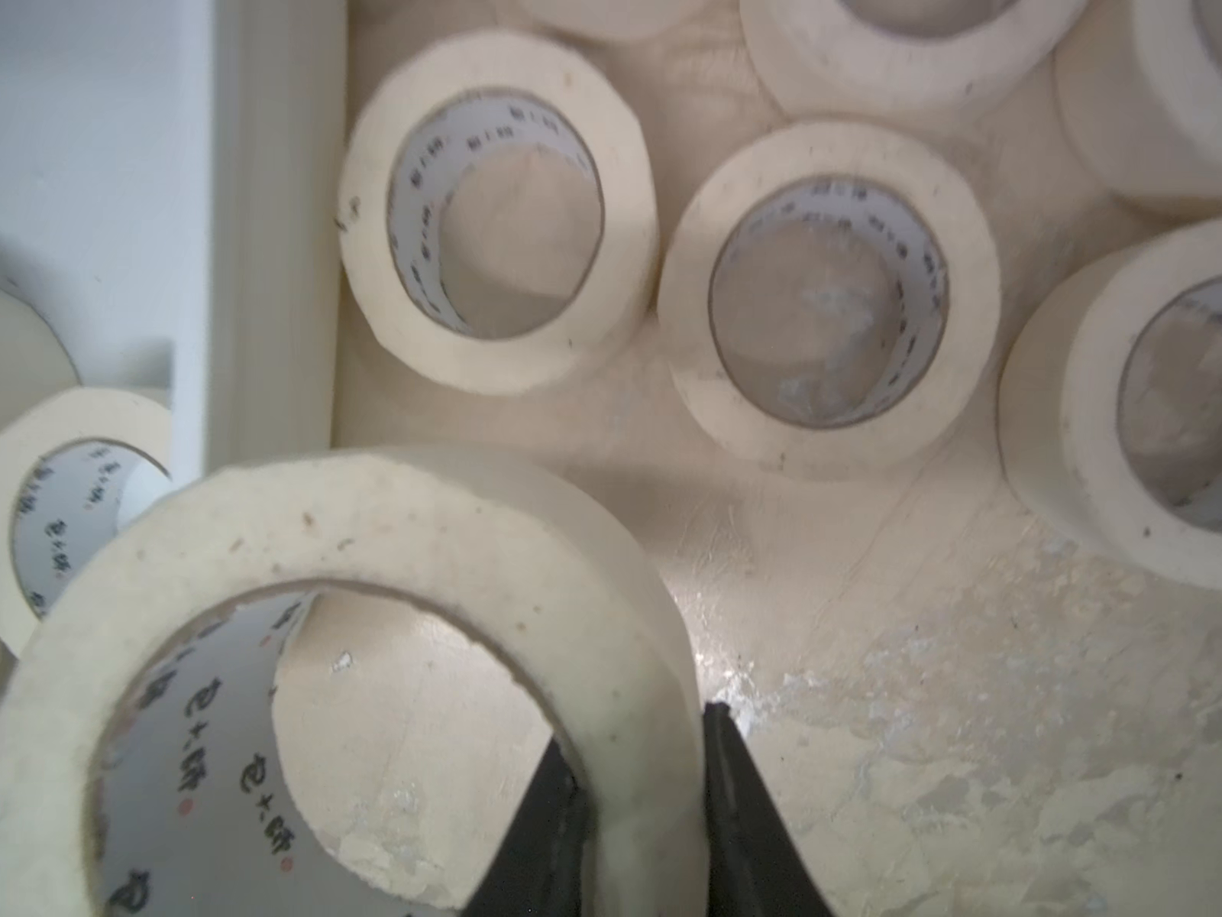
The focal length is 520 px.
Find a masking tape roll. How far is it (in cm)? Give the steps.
Pixel: (499, 90)
Opposite edges: (340, 231), (653, 194)
Size in the image = √((653 - 340)² + (231 - 194)²) = 315 px
Real size ≈ 11.4 cm
Depth = focal length · real size / size in the image = 520 · 11.4 / 315 = 18.8 cm
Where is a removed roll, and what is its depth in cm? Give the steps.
Pixel: (850, 179)
Opposite edges: (659, 300), (999, 300)
Size in the image = 999 - 659 = 340 px
Real size ≈ 11.6 cm
Depth = focal length · real size / size in the image = 520 · 11.6 / 340 = 17.7 cm
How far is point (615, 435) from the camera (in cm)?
22.3
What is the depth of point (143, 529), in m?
0.079
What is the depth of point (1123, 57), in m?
0.172
